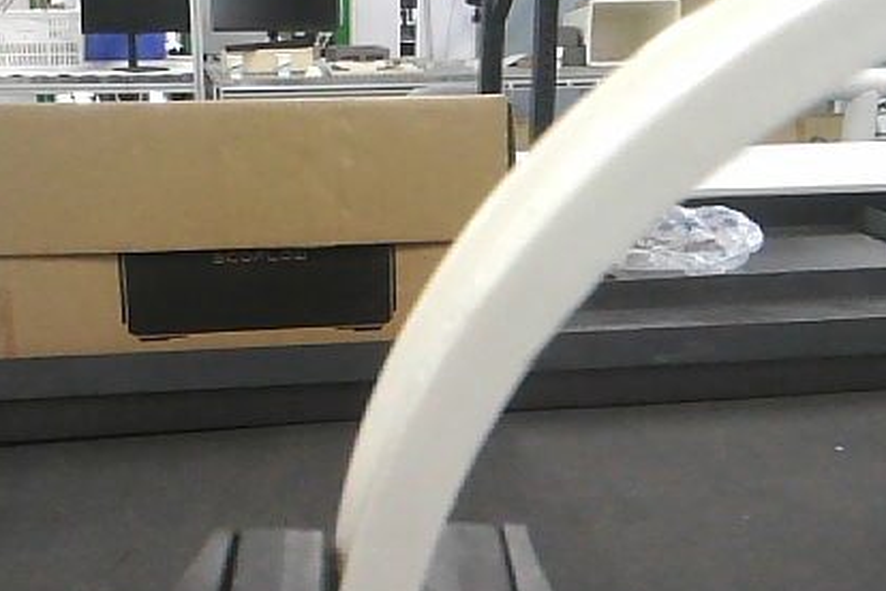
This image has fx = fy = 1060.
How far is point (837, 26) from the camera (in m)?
0.076
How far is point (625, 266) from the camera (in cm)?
137.3
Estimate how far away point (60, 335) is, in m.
0.895
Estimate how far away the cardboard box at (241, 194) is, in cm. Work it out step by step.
Real size ≈ 20.8 cm
Opposite edges: (240, 100), (245, 345)
Apparent size = sqrt((245 - 240)^2 + (345 - 100)^2) = 245 px
Distance = focal length * real size / apparent size = 1060 * 20.8 / 245 = 90.0 cm
